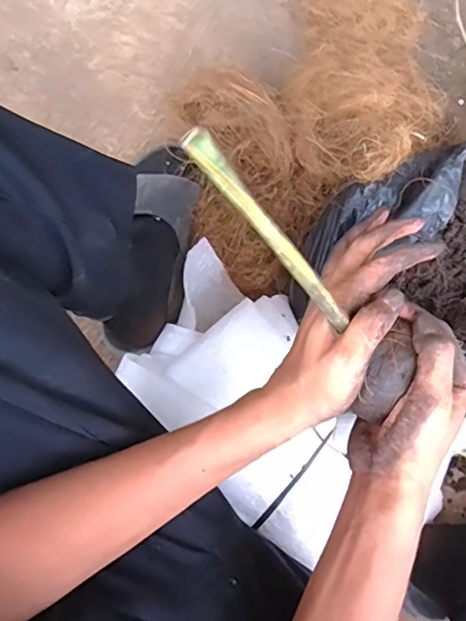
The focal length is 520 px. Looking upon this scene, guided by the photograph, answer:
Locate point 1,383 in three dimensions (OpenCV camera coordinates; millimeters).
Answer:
(-119, 37, 293)

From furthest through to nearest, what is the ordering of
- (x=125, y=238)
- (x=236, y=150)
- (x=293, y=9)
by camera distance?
(x=293, y=9) > (x=236, y=150) > (x=125, y=238)

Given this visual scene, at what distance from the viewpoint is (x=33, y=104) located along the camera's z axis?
69.1 centimetres

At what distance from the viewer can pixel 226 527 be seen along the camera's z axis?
40.5 cm

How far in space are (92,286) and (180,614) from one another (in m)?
0.251

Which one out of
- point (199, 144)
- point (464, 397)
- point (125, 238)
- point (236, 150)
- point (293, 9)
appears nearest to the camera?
point (199, 144)

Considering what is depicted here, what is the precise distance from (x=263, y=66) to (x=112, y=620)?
656 mm

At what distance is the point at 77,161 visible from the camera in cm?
42.9

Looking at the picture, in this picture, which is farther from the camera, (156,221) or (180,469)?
(156,221)

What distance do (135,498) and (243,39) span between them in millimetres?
594

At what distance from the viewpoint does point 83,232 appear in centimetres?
44.0

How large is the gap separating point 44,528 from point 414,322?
24.6cm

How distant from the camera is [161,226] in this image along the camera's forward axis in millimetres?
577

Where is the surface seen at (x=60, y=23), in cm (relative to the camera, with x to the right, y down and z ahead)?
(-22.9, -38.6, 70.9)

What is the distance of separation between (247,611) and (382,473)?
0.138m

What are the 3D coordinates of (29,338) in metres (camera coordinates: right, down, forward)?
(-0.106, 0.014, 0.293)

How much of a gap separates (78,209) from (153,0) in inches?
16.78

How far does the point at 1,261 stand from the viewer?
35.2 centimetres

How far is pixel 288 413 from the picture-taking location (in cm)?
32.4

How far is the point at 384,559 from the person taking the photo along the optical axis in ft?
0.992

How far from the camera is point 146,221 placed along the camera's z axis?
570 mm

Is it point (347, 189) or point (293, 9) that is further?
point (293, 9)

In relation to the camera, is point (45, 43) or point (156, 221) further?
point (45, 43)
